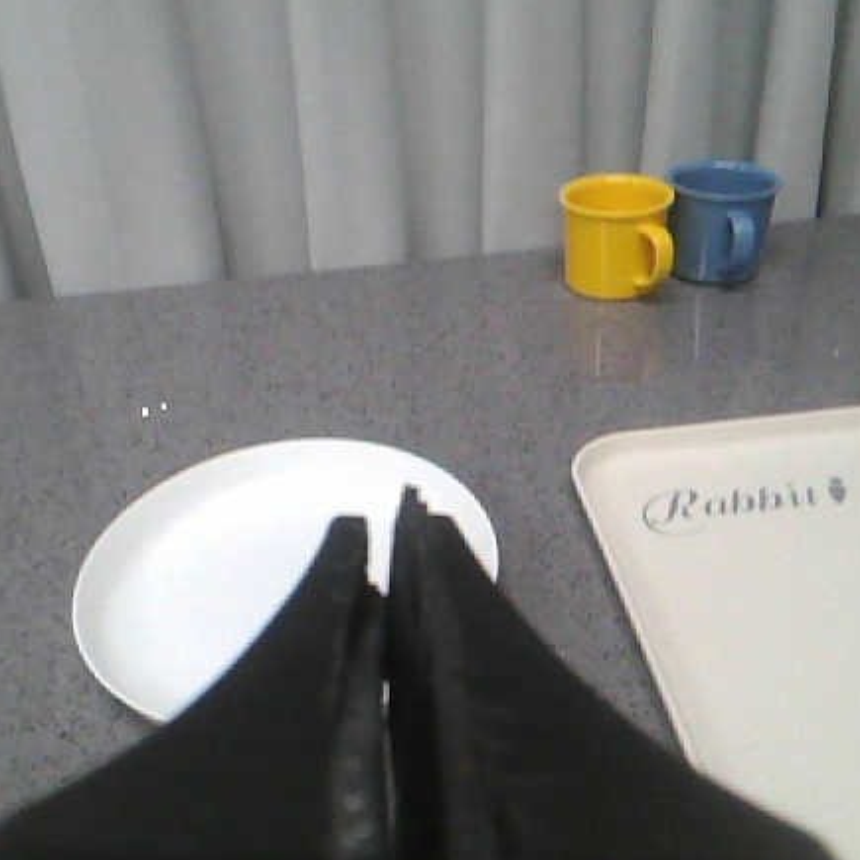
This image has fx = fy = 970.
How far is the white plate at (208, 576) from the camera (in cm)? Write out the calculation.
Actual size ≈ 18.5 cm
Opposite edges: (75, 638), (453, 475)
Size in pixels = √((453 − 75)² + (638 − 475)²) = 412 px
Depth = focal length × actual size / size in pixels = 970 × 18.5 / 412 = 43.6 cm
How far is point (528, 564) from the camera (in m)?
0.446
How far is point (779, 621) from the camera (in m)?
0.399
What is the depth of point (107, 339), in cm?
67.4
